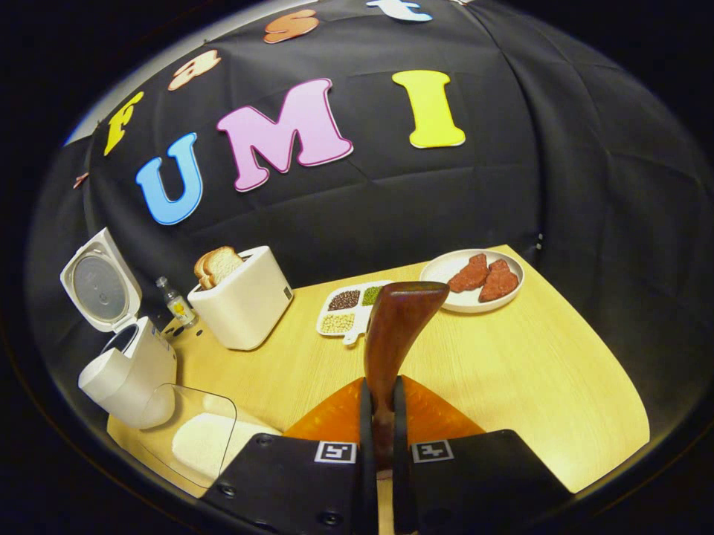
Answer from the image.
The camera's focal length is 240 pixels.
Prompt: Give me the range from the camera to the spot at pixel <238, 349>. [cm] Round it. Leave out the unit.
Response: 44

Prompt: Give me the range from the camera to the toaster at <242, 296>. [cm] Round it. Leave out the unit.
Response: 41

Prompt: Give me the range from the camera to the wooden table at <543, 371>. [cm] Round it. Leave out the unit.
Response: 20

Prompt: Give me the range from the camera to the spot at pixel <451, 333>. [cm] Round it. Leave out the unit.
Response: 32

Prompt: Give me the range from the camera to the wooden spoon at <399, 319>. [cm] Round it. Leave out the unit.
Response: 9

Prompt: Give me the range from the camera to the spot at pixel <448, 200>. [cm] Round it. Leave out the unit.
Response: 58

